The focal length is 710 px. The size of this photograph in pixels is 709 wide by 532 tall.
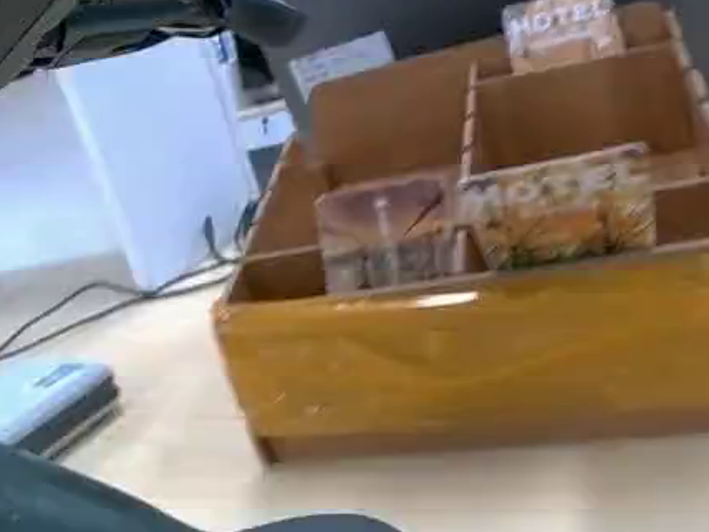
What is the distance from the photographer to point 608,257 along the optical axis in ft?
0.766

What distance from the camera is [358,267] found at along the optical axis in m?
0.285

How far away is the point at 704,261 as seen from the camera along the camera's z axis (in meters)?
0.220

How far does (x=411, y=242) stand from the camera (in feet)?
0.910

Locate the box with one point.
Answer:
[502,352]

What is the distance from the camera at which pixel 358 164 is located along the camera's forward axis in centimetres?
40.4

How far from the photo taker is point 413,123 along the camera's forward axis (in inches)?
15.34

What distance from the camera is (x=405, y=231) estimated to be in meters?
0.278
